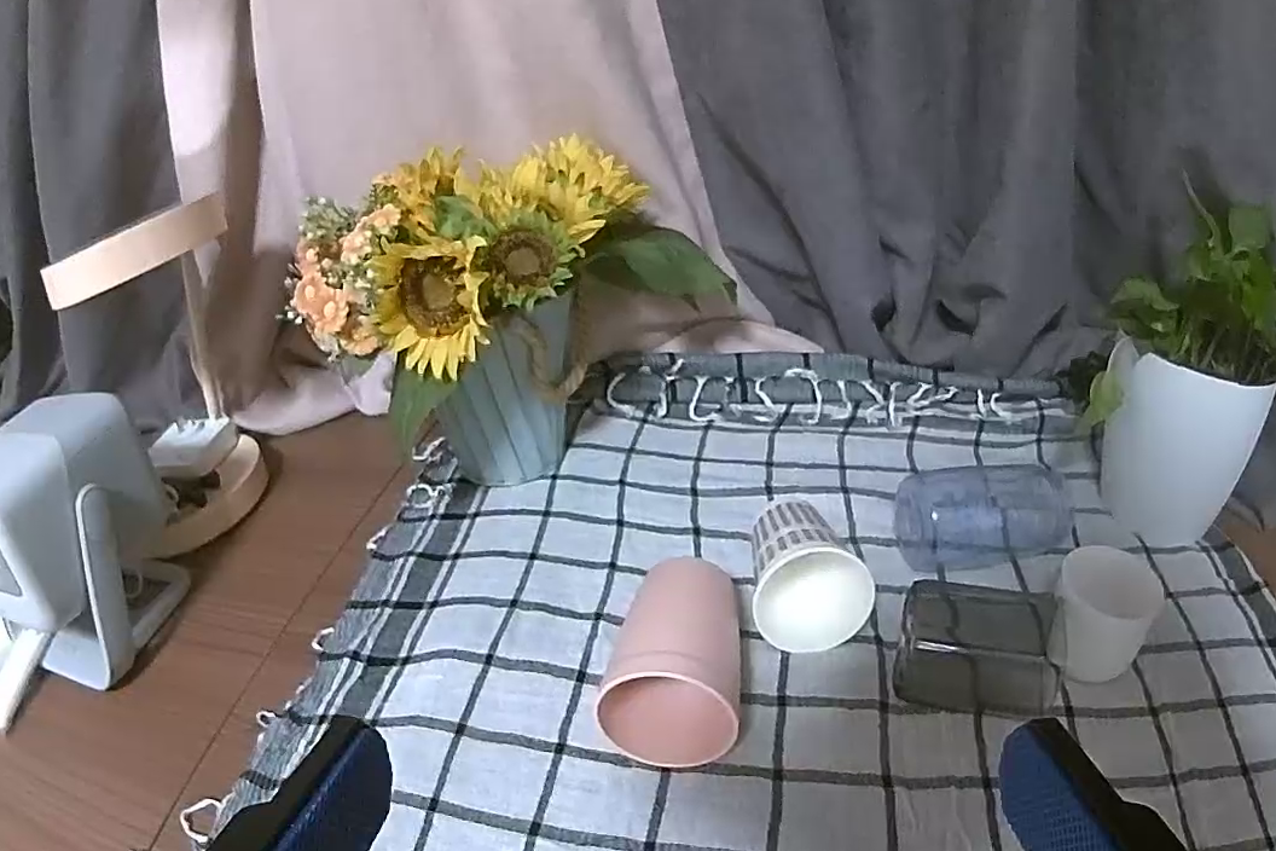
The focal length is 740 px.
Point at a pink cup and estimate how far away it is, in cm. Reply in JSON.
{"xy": [653, 716], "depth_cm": 39.8}
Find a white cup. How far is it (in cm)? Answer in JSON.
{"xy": [1109, 590], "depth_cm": 39.7}
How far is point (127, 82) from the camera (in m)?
0.527
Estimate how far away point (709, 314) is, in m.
0.715
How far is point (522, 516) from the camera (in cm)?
58.4
